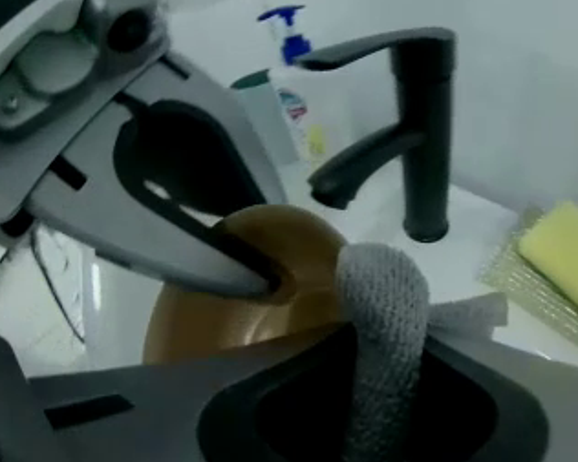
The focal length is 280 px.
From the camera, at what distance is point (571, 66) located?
0.328 ft

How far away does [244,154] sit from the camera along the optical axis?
13.3cm

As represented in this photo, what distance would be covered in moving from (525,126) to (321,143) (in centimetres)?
20.2

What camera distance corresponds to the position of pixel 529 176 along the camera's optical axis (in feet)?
0.595

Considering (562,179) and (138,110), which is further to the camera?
(562,179)

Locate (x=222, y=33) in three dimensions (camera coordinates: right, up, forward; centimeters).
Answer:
(-13.9, 33.0, 42.3)

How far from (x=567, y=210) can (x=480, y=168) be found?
0.109m

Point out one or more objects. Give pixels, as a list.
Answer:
- grey cloth (379, 340)
- bowl (218, 320)

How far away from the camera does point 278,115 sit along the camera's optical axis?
32.6cm

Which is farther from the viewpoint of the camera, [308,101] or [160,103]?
[308,101]

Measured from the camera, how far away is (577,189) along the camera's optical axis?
0.144 meters

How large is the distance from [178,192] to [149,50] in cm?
6.5

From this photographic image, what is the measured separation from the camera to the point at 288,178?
14.55 inches

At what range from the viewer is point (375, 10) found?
0.224 meters

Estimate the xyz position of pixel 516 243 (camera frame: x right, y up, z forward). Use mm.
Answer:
(170, -17, 165)

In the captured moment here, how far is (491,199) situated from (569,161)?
0.102 meters

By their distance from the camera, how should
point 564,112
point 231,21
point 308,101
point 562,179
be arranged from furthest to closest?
1. point 231,21
2. point 308,101
3. point 562,179
4. point 564,112

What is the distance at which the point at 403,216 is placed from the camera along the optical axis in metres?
0.257
